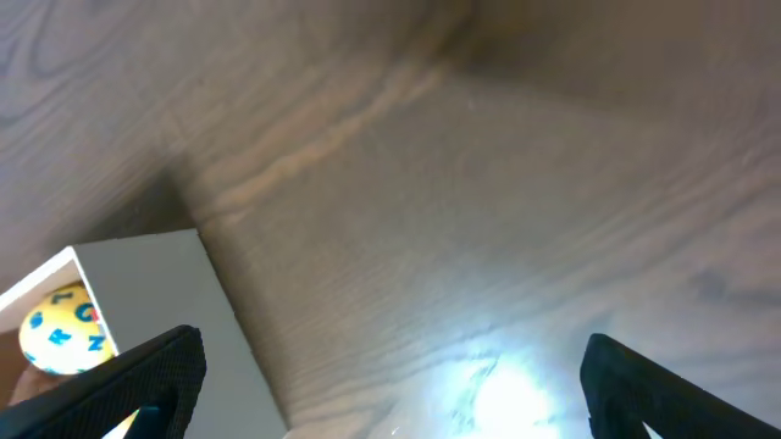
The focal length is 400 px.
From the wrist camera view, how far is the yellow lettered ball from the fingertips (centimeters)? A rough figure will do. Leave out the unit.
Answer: 30
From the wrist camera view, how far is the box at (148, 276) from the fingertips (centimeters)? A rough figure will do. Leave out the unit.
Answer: 25
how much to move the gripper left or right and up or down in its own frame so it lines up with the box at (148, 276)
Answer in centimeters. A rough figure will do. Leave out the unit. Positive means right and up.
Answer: -17, -8
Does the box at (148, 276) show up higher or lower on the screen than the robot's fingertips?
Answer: higher
